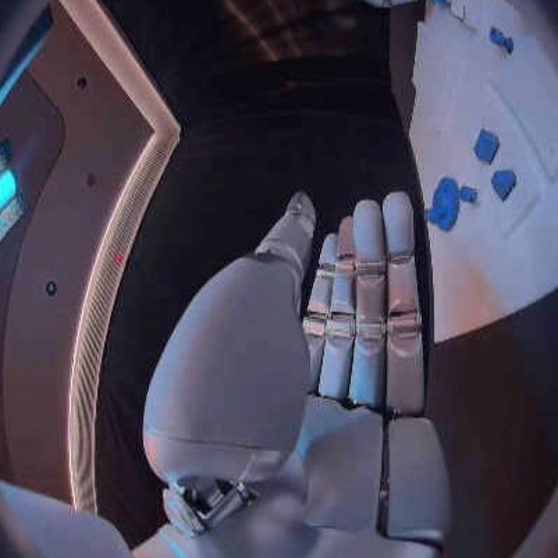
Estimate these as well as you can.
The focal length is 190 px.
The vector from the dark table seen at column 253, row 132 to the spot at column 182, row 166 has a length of 62 centimetres.
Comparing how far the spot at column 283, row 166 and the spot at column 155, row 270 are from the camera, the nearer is the spot at column 283, row 166.
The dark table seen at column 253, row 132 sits 94 centimetres from the camera.
